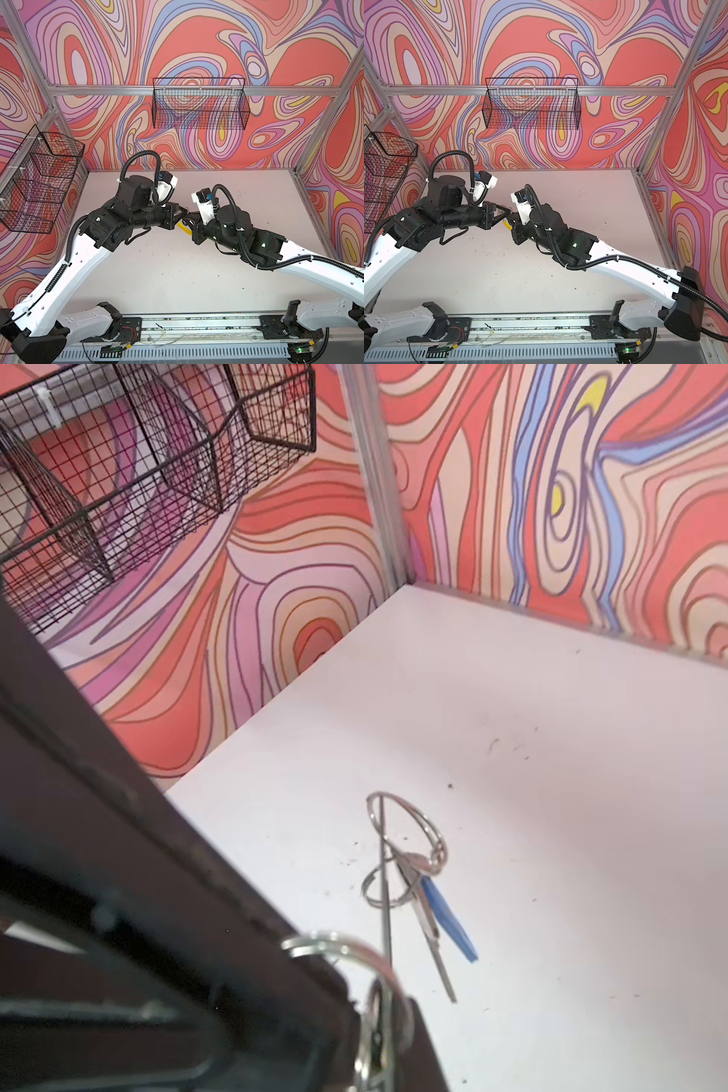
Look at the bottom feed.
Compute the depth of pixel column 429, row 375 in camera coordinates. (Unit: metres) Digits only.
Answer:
0.633
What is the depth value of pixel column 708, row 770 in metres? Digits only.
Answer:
0.454
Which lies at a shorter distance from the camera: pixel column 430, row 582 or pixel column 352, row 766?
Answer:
pixel column 352, row 766
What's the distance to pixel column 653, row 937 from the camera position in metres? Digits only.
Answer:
0.371
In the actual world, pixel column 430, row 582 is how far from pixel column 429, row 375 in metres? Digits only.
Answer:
0.277
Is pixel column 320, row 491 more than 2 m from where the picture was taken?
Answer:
no
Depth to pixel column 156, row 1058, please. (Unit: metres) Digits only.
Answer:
0.060
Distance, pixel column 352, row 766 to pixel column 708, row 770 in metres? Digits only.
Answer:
0.350
